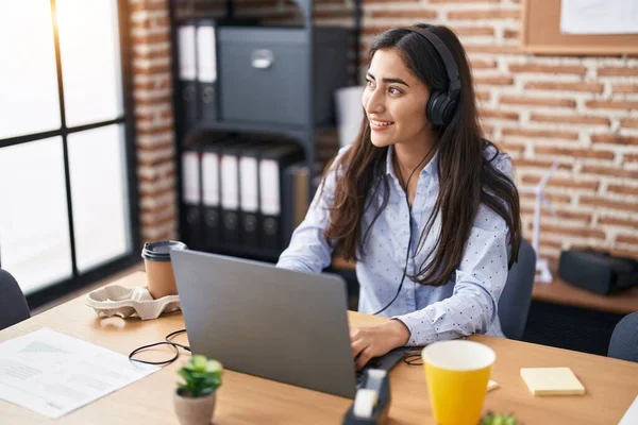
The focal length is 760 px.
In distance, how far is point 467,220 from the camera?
5.60ft

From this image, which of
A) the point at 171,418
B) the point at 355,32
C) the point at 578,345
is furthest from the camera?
the point at 355,32

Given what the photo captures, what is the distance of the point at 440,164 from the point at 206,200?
174 centimetres

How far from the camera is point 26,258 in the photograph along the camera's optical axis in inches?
114

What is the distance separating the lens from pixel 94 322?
5.24 ft

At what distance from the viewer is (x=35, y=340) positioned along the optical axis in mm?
1506

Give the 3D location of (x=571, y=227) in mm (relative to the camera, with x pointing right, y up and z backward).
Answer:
(1039, -63, -3141)

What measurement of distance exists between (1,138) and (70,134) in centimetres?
35

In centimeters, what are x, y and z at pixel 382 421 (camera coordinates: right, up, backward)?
(9, -31, -112)

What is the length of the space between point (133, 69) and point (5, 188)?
77 cm

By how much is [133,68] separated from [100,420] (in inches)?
88.9

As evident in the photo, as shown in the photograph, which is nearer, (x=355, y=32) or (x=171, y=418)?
(x=171, y=418)

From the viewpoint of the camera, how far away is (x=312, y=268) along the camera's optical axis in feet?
6.15

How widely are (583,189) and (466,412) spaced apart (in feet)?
7.10

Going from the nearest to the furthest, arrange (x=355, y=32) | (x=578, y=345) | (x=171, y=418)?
(x=171, y=418) → (x=578, y=345) → (x=355, y=32)

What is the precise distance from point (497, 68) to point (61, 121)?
175cm

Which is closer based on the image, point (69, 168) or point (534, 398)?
point (534, 398)

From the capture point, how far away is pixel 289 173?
3189 millimetres

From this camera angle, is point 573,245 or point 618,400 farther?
point 573,245

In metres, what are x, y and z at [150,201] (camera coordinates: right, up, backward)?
(-0.73, 0.05, -3.31)

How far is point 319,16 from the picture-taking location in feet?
11.3

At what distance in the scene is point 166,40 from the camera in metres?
3.25

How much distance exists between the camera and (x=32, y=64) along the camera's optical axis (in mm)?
2832
